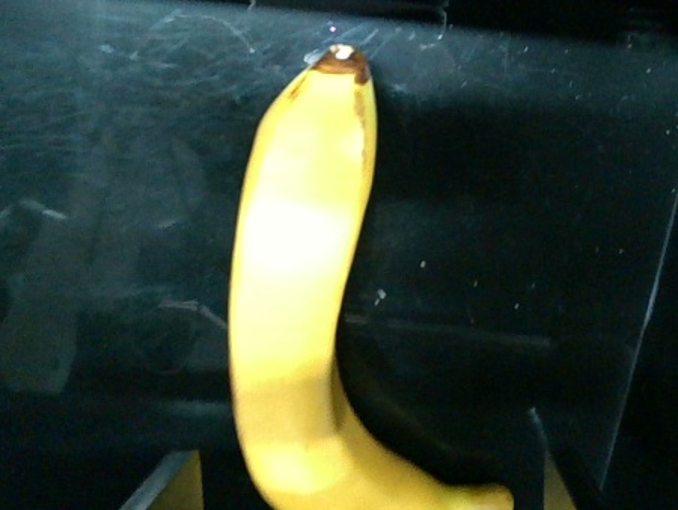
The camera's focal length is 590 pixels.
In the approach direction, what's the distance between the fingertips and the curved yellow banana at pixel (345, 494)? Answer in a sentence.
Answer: The forward offset of the curved yellow banana at pixel (345, 494) from the gripper's fingertips along the gripper's pointing direction is 1 inch.
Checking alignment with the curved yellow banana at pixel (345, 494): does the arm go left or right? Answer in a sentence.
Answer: With respect to the fingers, the curved yellow banana at pixel (345, 494) is located on the left.
